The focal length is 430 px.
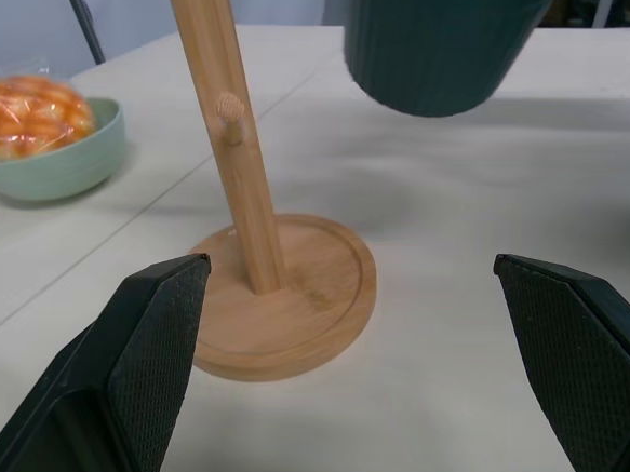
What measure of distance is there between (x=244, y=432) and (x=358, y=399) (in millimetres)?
55

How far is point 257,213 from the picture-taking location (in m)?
0.210

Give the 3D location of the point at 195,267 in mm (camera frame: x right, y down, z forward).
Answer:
(-26, 7, 93)

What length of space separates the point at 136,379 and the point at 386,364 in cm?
16.9

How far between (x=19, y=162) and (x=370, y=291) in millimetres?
272

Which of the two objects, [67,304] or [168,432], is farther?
[67,304]

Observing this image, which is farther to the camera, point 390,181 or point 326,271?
point 390,181

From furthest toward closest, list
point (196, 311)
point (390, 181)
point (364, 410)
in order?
point (390, 181) → point (364, 410) → point (196, 311)

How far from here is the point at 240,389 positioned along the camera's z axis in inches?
8.34

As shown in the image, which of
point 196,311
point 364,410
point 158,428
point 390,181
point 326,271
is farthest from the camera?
point 390,181

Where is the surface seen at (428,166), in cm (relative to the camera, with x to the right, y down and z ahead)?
(9.4, -5.7, 35.2)

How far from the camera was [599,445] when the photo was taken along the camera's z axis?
66 millimetres

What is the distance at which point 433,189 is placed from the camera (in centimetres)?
32.7

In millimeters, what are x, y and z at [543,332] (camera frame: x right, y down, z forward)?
(45, 19, 82)

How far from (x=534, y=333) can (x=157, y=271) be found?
0.076 meters

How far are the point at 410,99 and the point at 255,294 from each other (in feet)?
0.433

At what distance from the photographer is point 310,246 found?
0.886 feet

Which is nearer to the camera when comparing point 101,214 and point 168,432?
point 168,432

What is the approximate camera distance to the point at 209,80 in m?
0.171

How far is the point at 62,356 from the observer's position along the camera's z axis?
0.203 ft

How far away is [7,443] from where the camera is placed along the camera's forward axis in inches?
2.06

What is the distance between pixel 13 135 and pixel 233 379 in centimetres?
28.2

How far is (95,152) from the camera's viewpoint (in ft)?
1.131
